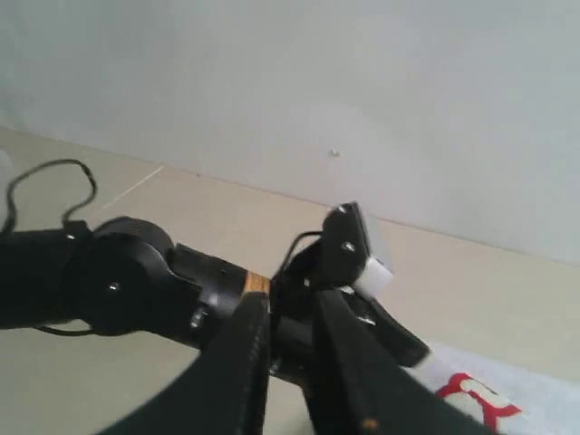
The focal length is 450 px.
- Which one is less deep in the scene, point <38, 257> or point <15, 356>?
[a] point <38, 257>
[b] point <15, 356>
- a
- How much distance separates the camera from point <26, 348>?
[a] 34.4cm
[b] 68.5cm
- b
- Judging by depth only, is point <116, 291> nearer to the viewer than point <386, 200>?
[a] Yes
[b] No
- a
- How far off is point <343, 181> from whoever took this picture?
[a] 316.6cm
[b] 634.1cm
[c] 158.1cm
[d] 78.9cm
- d
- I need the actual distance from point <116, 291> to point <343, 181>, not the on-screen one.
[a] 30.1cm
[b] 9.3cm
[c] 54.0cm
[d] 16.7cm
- c
